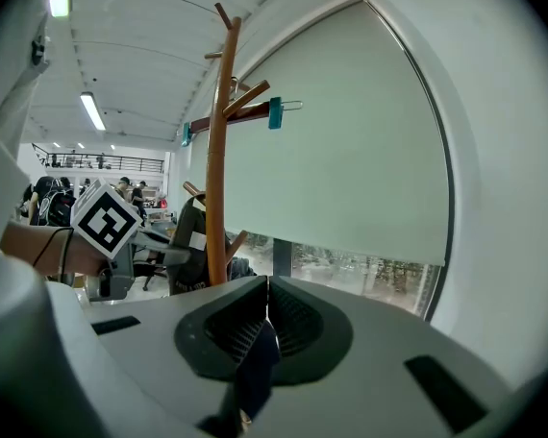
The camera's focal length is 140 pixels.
Operator: Please report the distance between the lens and the stand at 218,156.
Robot: 231 millimeters
Operator: Depth estimate for the point at 350,155, please.
Robot: 597 millimeters
Operator: What depth does the camera see the point at 261,162 at?
Robot: 1030 millimeters
Operator: I'm wondering how far the point at 227,288 is from the stand at 218,156.
Robot: 222 millimeters
Operator: Tell me the distance between the camera and the point at 378,256.
Robot: 545 millimeters
Operator: Report the depth value at the point at 192,149.
Robot: 2523 millimeters
Operator: Depth estimate for the point at 252,197, please.
Robot: 1137 millimeters
